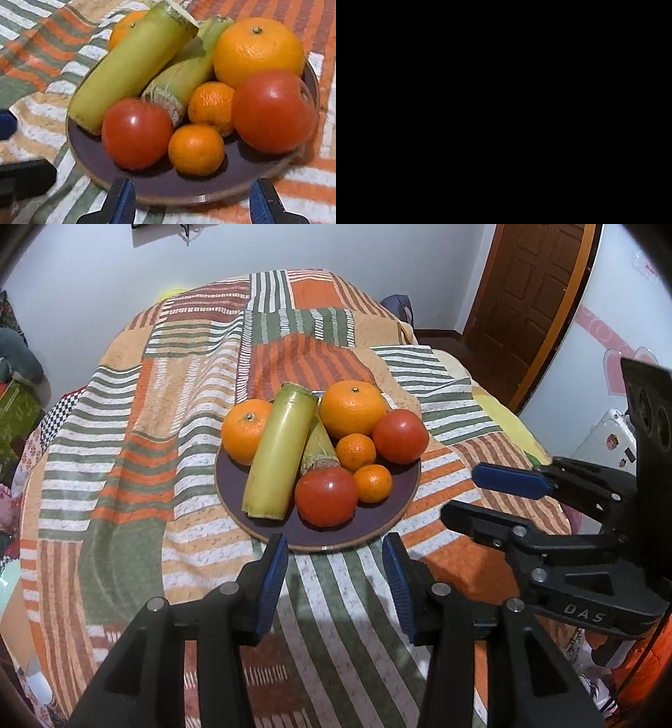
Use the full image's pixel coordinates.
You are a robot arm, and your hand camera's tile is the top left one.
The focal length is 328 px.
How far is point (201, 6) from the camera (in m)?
0.339
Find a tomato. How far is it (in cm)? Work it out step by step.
Pixel: (137, 133)
Edges: (102, 124), (168, 145)
Apparent span = √((168 - 102)² + (145 - 124)²) = 69 px
Actual span ≈ 4.4 cm
Depth = focal length × actual span / apparent span = 328 × 4.4 / 69 = 20.9 cm
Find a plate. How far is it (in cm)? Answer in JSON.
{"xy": [241, 168], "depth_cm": 19.9}
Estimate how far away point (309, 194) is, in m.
0.183
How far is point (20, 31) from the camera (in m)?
0.382
